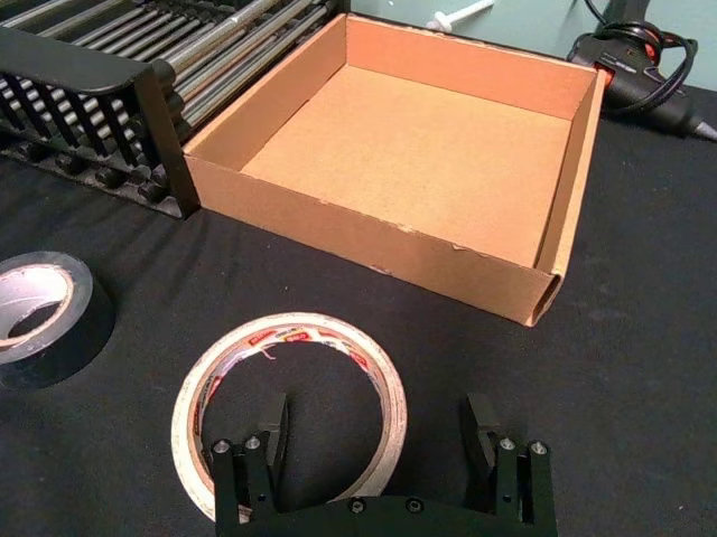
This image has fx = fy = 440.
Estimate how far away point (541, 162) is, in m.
0.293
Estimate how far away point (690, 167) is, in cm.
29.3
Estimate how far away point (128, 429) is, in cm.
17.9
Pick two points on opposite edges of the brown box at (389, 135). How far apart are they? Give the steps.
Physical size ≈ 20.0 cm
Opposite edges: (254, 86), (579, 204)
Size in the image = √((579 − 254)² + (204 − 86)²) = 346 px
